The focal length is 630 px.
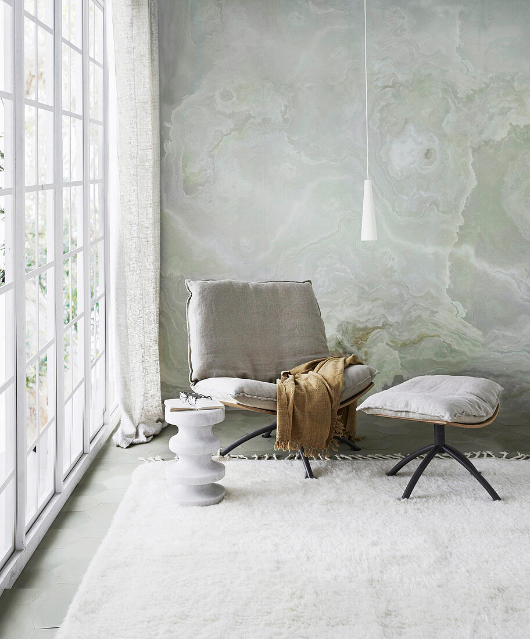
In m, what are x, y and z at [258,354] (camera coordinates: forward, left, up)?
(3.49, 0.04, -0.19)

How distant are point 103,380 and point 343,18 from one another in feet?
9.05

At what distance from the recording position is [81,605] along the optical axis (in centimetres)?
197

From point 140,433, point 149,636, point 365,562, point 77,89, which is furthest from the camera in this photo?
point 140,433

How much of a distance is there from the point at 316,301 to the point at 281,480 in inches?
44.9

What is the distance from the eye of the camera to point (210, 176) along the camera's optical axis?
4188 mm

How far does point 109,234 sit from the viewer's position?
146 inches

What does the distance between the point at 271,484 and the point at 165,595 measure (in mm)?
1014

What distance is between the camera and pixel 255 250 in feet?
13.9

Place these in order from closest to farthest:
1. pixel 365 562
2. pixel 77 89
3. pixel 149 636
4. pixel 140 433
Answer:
pixel 149 636 → pixel 365 562 → pixel 77 89 → pixel 140 433

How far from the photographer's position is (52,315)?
8.74 feet

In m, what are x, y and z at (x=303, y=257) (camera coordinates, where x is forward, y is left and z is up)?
(4.25, -0.26, 0.42)

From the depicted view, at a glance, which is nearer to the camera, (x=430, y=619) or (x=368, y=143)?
(x=430, y=619)

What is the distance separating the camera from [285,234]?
4.23 m

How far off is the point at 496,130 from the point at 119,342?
9.09ft

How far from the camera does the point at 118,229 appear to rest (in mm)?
3514

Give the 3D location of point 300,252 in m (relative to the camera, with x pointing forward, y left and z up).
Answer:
(4.25, -0.24, 0.45)

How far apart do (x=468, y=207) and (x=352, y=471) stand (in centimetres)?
206

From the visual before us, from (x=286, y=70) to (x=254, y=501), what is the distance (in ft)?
9.12

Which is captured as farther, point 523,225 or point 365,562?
point 523,225

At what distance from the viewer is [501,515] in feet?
8.60

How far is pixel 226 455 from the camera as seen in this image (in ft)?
11.1

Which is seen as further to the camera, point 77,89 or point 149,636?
point 77,89
